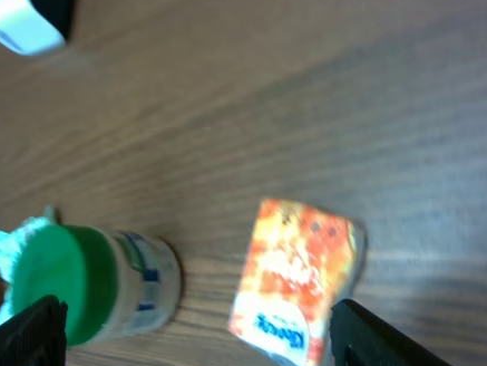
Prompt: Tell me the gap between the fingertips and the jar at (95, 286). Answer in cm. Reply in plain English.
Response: It measures 10.5 centimetres.

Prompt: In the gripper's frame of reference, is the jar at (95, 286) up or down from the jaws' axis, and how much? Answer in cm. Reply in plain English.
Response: In the gripper frame, the vertical correction needed to align with the jar at (95, 286) is 5.1 centimetres down.

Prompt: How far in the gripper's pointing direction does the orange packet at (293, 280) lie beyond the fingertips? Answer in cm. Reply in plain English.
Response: It's 7.3 centimetres.

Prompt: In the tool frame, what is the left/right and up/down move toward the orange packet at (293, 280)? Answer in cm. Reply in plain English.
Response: It's 4.3 centimetres right and 4.8 centimetres down in the gripper's frame.

